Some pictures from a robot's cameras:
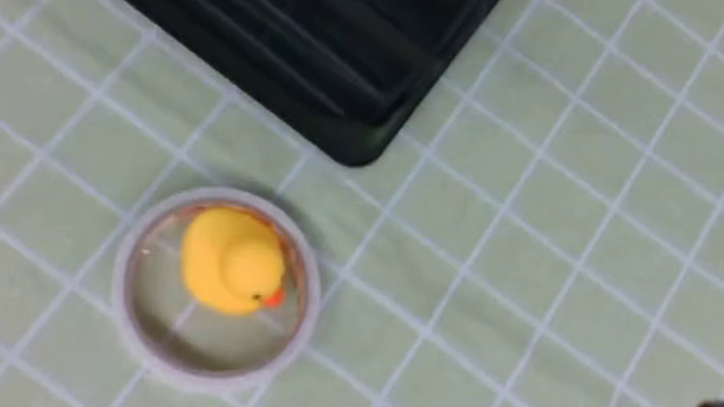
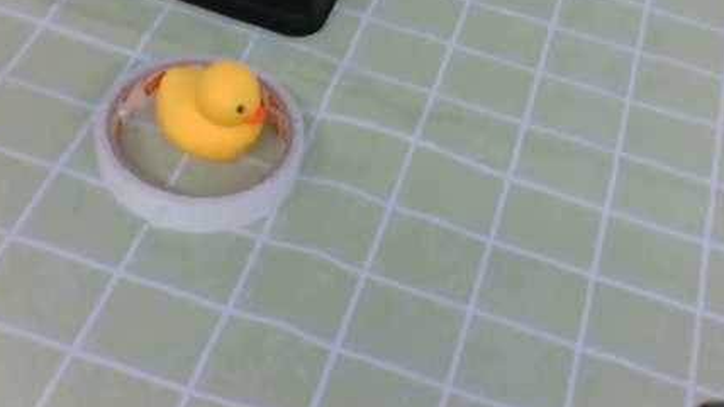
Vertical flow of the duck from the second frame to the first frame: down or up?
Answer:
down
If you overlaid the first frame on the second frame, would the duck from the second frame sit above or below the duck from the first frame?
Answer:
above
